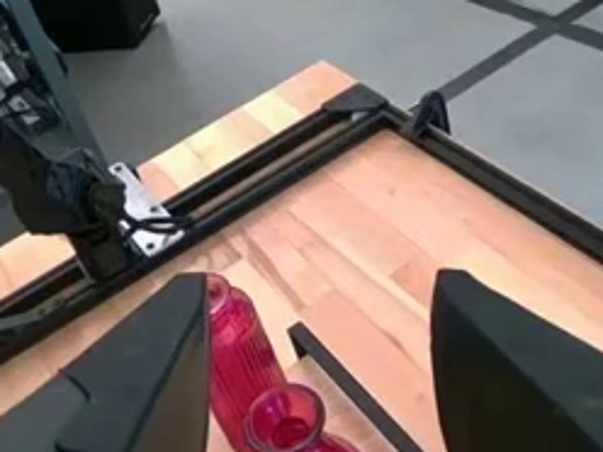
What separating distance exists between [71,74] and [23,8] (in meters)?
1.12

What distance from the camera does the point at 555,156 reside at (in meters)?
2.09

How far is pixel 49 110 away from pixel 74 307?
5.347 ft

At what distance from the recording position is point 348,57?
2.64m

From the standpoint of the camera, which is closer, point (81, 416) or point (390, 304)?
point (81, 416)

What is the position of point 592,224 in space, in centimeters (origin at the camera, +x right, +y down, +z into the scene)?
(27.3, -0.2, 77.2)

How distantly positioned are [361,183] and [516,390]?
827 mm

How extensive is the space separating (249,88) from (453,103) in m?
0.69

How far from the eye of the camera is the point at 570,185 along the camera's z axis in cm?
200.8

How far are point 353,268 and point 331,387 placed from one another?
28.5 cm

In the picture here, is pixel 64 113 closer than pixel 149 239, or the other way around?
pixel 149 239

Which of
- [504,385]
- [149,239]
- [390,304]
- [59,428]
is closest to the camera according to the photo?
[59,428]

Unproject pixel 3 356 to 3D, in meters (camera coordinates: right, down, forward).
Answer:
(-0.317, 0.138, 0.820)

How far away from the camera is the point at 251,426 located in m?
0.41

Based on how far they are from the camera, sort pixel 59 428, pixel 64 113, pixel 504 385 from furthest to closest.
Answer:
pixel 64 113 > pixel 504 385 > pixel 59 428

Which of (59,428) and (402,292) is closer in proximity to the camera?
(59,428)

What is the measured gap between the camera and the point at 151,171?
100.6 cm

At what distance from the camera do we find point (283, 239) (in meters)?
0.87

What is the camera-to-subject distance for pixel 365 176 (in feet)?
2.99

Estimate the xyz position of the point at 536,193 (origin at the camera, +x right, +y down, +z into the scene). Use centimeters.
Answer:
(23.4, -3.4, 81.6)

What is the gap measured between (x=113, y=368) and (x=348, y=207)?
2.651ft

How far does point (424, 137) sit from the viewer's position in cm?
92.4

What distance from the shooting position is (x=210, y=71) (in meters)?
2.77
